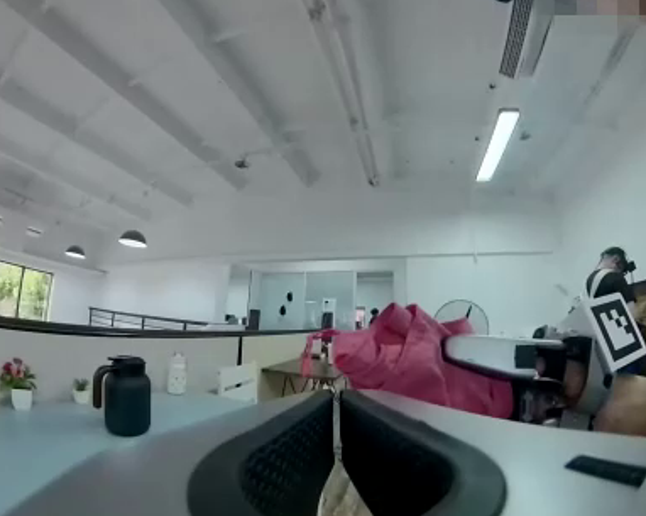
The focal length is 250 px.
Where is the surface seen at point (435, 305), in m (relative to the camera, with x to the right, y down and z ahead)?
(1.698, 0.714, 3.615)

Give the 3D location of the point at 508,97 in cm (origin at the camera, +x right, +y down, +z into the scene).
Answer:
(187.0, -166.0, 200.3)

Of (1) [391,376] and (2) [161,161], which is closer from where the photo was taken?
(1) [391,376]

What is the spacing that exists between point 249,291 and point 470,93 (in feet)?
17.999

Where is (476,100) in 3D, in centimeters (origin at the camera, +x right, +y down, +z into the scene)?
(171.0, -179.4, 235.8)

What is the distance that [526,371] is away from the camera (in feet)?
0.522

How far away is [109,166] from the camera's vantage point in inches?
148.20

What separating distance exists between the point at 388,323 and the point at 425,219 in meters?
4.072

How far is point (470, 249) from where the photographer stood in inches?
140.41

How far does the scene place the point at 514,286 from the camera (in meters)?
3.272

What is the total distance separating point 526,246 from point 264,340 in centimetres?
393.4

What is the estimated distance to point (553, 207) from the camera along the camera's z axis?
127.54 inches

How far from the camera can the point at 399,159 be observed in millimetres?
3678

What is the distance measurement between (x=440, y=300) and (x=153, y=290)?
585.2 cm

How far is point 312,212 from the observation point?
15.058ft

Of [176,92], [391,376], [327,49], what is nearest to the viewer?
[391,376]

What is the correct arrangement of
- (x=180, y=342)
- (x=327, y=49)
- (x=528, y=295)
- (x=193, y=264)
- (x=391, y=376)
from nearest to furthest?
(x=391, y=376) < (x=180, y=342) < (x=327, y=49) < (x=528, y=295) < (x=193, y=264)

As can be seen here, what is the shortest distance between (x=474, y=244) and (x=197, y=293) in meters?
5.189

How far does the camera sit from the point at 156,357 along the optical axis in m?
1.021

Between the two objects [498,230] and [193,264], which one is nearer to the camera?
[498,230]

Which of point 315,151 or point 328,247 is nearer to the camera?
point 315,151

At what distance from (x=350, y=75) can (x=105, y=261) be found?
726.7 centimetres

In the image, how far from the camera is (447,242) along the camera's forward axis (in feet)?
12.153
